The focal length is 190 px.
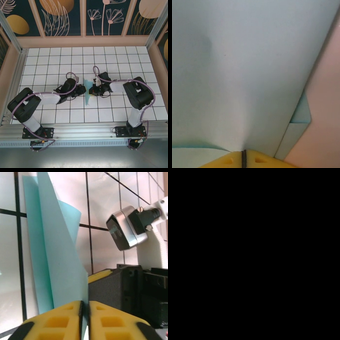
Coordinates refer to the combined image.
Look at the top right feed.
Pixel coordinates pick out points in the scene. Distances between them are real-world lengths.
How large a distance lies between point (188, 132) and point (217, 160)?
0.153 feet

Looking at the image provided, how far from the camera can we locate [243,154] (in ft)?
0.27

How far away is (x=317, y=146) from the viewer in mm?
68

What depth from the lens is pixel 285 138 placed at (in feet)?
0.26

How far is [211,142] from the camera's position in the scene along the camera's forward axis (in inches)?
4.46

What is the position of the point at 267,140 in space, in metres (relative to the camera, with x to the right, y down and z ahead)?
(0.005, 0.025, 0.086)

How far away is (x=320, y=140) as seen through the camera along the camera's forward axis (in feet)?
0.22

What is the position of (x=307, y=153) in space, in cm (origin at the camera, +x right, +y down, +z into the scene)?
(1.9, 2.6, 7.2)

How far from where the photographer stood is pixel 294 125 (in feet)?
0.25

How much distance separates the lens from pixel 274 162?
0.08m

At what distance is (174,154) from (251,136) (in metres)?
0.06

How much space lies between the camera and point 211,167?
2.80 inches

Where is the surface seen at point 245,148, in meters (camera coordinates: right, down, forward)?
(-0.005, 0.033, 0.097)

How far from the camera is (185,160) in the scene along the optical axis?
118 mm
